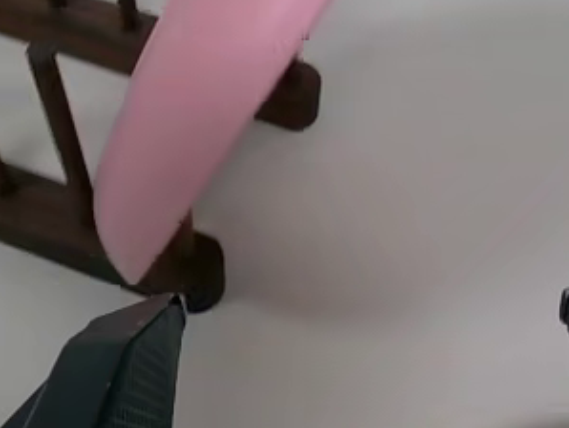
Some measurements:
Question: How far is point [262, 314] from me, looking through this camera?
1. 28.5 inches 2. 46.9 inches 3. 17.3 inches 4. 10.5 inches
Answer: 4

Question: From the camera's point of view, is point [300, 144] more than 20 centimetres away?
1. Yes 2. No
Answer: 1

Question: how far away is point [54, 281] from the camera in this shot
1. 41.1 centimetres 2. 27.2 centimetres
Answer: 2

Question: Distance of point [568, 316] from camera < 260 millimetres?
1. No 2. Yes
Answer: 2

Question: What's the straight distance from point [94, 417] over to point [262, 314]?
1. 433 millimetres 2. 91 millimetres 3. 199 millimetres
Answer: 3

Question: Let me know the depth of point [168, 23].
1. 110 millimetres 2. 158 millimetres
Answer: 2

